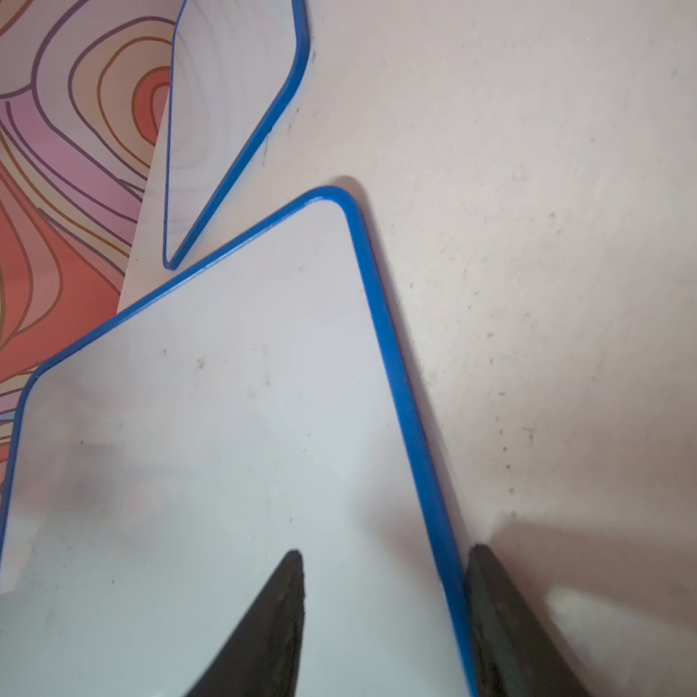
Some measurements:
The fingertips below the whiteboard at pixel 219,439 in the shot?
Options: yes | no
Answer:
yes
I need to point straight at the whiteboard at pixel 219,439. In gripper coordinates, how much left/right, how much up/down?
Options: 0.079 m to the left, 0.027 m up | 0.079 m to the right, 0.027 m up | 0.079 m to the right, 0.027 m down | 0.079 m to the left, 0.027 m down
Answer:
0.079 m to the left, 0.027 m down
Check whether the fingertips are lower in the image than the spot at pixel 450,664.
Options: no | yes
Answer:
no
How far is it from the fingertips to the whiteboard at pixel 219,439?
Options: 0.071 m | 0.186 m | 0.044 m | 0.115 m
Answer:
0.115 m
